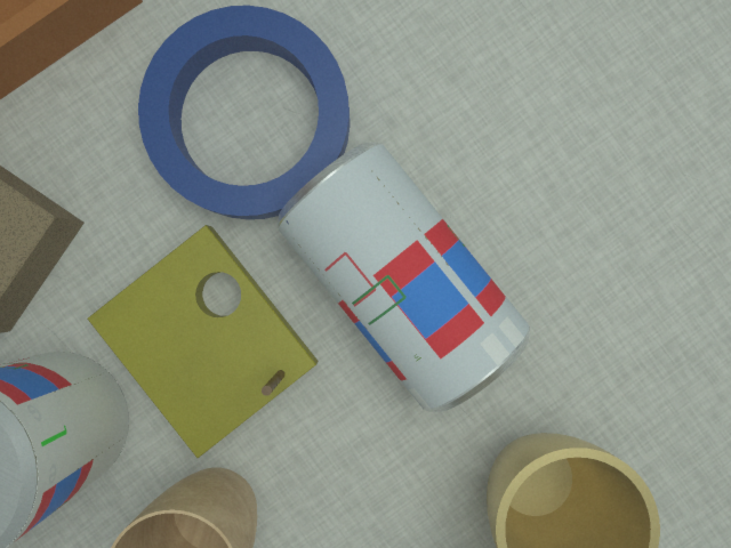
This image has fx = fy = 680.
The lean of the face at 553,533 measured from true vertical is 14°.
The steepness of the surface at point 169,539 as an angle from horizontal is 82°.
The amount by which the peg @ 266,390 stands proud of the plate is 5.0 cm.
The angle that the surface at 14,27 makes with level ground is 1°.
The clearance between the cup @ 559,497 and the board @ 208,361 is 10.2 cm.
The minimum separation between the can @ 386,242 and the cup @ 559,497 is 3.4 cm.
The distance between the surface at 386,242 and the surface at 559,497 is 17.4 cm.
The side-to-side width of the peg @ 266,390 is 0.5 cm.
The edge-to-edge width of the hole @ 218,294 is 2.4 cm.
